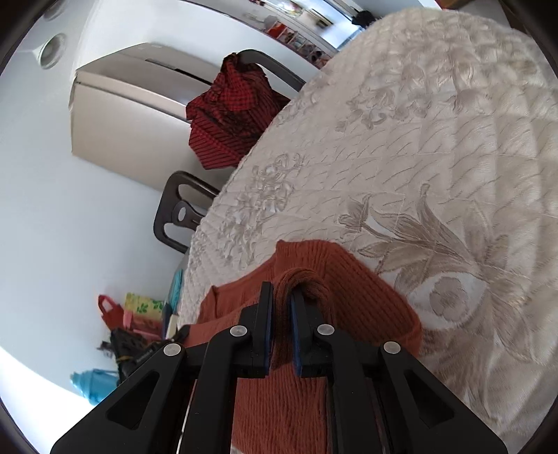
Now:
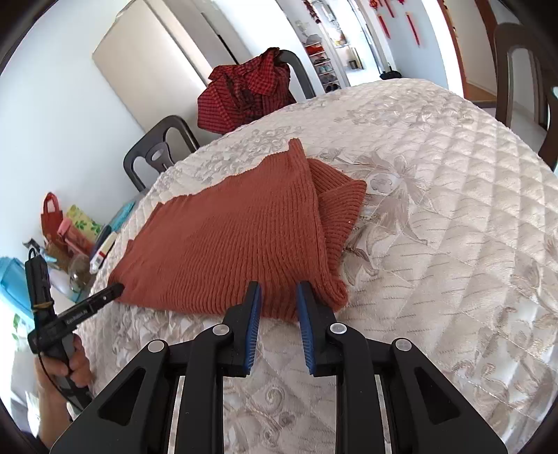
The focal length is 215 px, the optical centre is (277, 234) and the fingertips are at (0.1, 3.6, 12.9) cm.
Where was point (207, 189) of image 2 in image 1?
[233, 280]
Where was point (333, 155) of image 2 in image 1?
[358, 219]
